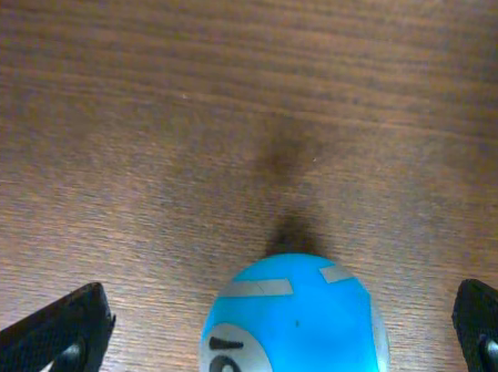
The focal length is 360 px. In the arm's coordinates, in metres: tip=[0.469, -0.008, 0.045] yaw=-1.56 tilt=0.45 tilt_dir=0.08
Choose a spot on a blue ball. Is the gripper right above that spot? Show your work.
Blue ball: at (296, 317)
Spot straight below the gripper: (283, 293)
Error right in the image ~ 0.003 m
Error up in the image ~ -0.005 m
Image right, in the arm's axes = (cos(yaw), sin(yaw)) = (cos(-1.56), sin(-1.56)) = (0.011, -1.000)
Image up, in the arm's axes = (-sin(yaw), cos(yaw)) = (1.000, 0.011)
Move = error right * image right + error up * image up = 0.003 * (0.011, -1.000) + (-0.005) * (1.000, 0.011) = (-0.005, -0.003) m
Target = tip + move = (0.469, -0.008) + (-0.005, -0.003) = (0.464, -0.011) m
Length of the move = sqrt((-0.005)**2 + (-0.003)**2) = 0.006 m
Lined up (within 0.02 m)? 0.006 < 0.02, so yes
